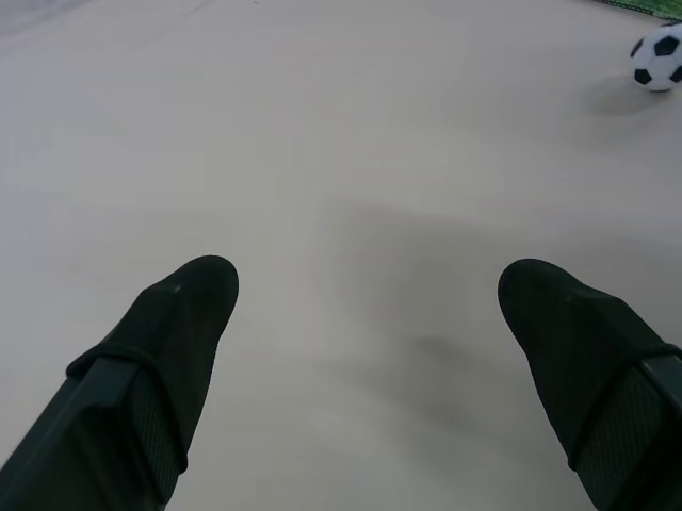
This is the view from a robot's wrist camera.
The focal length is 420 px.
Which one is deeper in the image, the spot at (678, 397) or the spot at (209, 272)?
The spot at (209, 272)
camera to the spot at (583, 335) distance pls
Give it in centimetres.
About 7.3 centimeters
What's the spatial distance between the spot at (593, 456) and the spot at (583, 335)? Give it in centimetres.
About 2.0 centimeters
The spot at (181, 473): more than 10 centimeters from the lens or not? Return a boolean.
False
Looking at this photo, what's the depth of the spot at (213, 313)? Give it in centimetres.
About 8.8 centimeters
At what distance from the camera does the spot at (571, 429) appear? Give it in centimetres.
About 7.2 centimeters
